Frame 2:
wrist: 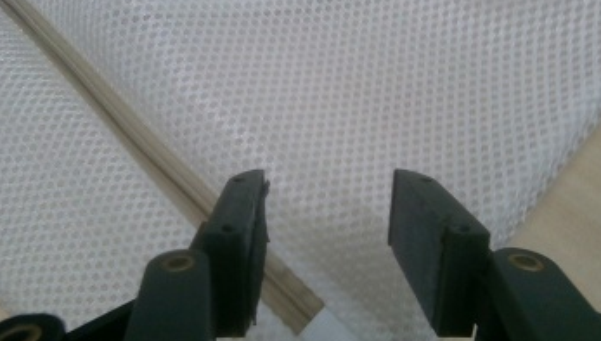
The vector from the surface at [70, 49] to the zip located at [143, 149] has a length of 7.2 cm.
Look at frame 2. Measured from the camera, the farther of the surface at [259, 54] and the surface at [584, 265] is the surface at [259, 54].
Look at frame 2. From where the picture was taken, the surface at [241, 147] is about 15.7 cm away.
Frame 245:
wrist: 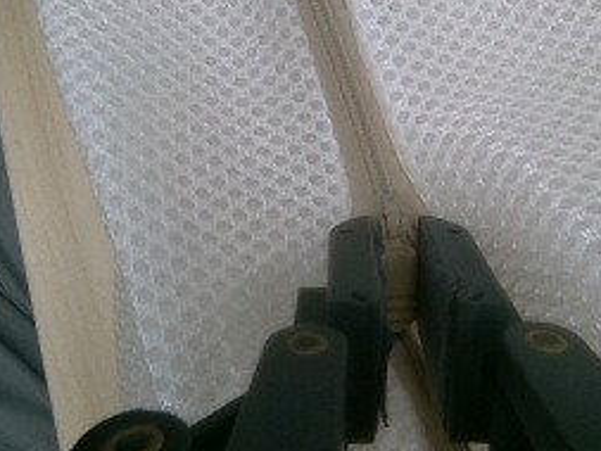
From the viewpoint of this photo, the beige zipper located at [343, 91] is 10.0 cm away.
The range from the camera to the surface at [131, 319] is 9.4 cm.
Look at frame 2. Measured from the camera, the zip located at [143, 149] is 16.4 cm away.
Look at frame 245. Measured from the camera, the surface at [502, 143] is 9.6 cm away.
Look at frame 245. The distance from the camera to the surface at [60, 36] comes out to 10.4 cm.
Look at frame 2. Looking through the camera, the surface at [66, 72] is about 18.3 cm away.
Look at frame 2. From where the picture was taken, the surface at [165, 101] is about 16.5 cm away.
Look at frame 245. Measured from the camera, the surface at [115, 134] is 10.0 cm away.
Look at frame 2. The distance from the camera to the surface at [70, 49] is 18.5 cm.
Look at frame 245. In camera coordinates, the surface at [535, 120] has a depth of 9.7 cm.
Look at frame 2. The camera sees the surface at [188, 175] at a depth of 15.7 cm.
